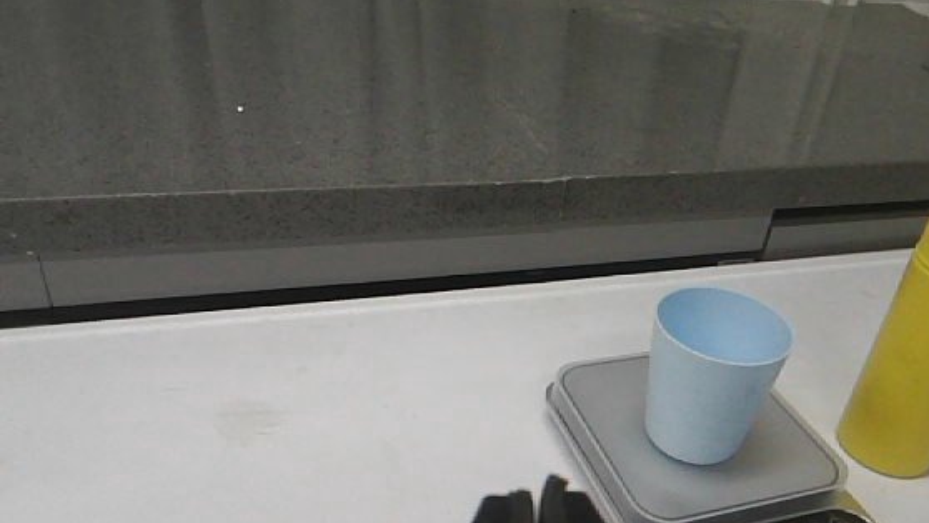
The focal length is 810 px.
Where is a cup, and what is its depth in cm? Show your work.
Location: (720, 343)
Opposite edges: (663, 450), (741, 293)
Apparent span = √((741 - 663)² + (450 - 293)²) = 175 px
Physical span ≈ 10.0 cm
Distance = focal length · physical span / apparent span = 810 · 10.0 / 175 = 46.3 cm
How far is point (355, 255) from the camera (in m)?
0.629
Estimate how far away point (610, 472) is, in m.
0.463
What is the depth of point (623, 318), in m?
0.662
